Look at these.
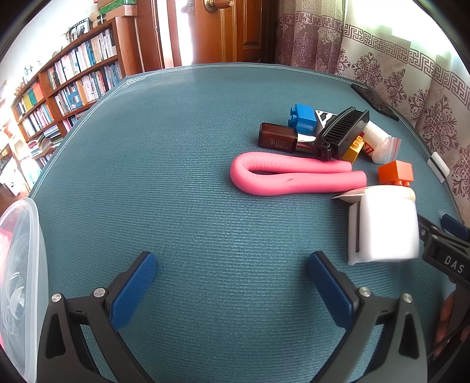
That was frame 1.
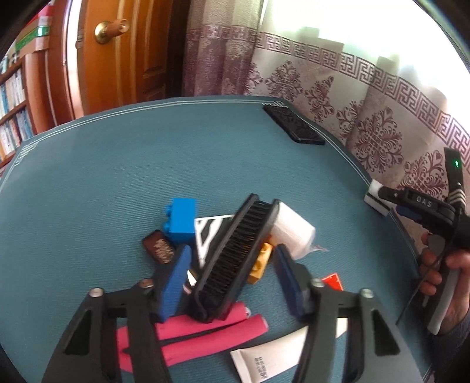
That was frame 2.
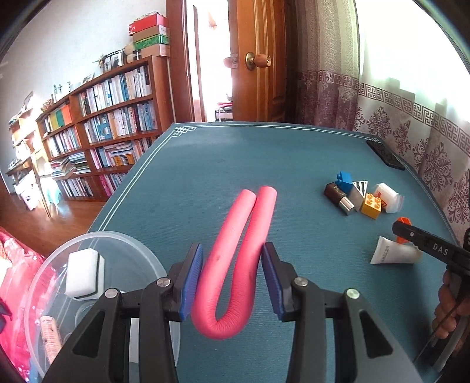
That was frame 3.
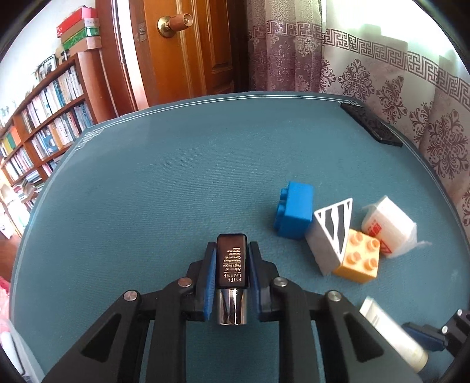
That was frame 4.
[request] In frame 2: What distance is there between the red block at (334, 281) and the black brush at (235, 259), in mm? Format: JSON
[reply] {"value_mm": 90}
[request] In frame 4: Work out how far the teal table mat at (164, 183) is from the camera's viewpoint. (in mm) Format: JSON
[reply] {"value_mm": 184}
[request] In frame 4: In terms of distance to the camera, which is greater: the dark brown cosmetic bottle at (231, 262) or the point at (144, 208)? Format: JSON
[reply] {"value": "point at (144, 208)"}
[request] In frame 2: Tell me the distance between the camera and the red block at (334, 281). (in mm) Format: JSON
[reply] {"value_mm": 123}
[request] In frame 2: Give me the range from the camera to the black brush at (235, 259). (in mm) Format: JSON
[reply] {"value_mm": 109}
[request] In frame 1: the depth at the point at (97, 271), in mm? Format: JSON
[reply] {"value_mm": 101}
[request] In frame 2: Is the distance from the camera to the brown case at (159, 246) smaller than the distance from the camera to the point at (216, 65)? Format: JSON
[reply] {"value": true}
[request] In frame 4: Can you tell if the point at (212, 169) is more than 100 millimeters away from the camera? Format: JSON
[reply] {"value": true}
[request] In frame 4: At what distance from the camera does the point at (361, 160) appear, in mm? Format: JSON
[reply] {"value_mm": 190}
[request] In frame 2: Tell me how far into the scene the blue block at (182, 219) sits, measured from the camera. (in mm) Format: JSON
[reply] {"value_mm": 130}
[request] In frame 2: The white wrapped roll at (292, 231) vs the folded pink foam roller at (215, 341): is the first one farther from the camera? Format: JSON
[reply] {"value": true}
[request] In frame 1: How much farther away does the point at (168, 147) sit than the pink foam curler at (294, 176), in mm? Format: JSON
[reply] {"value_mm": 48}
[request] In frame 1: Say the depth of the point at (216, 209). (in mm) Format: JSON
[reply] {"value_mm": 132}
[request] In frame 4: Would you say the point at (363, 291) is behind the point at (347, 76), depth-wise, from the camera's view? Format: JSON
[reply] {"value": false}
